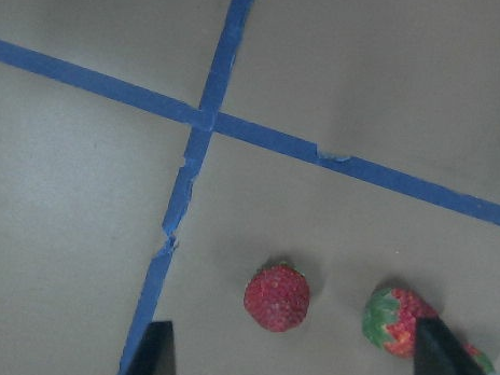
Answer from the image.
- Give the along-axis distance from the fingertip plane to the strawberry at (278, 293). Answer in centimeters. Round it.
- 7cm.
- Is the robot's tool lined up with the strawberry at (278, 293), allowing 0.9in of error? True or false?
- True.
